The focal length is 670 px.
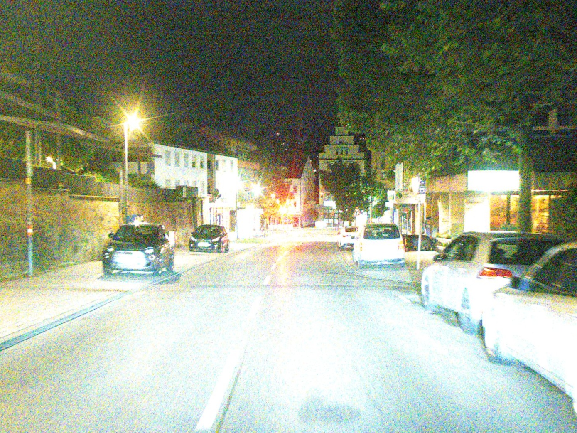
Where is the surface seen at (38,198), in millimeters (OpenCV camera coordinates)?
(-7646, -512, 20785)

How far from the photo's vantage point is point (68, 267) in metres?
22.8

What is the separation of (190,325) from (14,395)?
416cm

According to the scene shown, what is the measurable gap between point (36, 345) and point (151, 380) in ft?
9.46

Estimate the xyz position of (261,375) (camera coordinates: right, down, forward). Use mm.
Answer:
(-278, 1563, 6892)

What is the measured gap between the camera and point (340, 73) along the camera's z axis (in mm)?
21278

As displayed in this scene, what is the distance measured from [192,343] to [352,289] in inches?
305

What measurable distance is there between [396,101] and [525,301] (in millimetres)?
15810

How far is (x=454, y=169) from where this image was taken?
26274 millimetres

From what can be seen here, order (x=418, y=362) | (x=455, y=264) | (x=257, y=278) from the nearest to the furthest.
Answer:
(x=418, y=362)
(x=455, y=264)
(x=257, y=278)

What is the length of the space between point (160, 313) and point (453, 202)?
857 inches

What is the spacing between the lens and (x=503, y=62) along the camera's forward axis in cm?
1302

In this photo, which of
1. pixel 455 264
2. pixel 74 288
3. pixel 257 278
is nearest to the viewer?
pixel 455 264

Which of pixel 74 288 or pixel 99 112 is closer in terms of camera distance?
pixel 74 288

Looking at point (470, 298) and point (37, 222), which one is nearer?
point (470, 298)

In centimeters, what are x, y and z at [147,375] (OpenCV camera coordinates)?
(-146, 157, 698)

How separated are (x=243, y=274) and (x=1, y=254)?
276 inches

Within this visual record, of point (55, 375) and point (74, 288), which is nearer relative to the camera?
point (55, 375)

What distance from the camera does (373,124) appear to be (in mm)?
21997

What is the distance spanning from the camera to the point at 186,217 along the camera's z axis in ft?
156

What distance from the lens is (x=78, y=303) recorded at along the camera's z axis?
12860 millimetres

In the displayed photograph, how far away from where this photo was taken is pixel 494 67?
12991 millimetres

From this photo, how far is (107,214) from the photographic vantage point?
1164 inches
